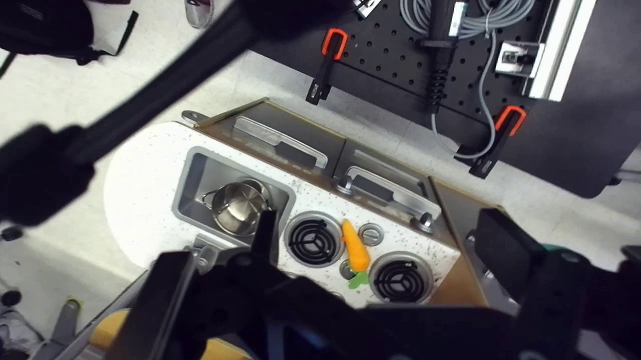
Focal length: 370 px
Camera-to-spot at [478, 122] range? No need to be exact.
About 52 cm

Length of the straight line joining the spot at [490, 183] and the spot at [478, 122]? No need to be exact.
About 80 cm

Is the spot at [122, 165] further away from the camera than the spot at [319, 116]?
No

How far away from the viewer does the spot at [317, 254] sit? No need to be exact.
About 79 cm

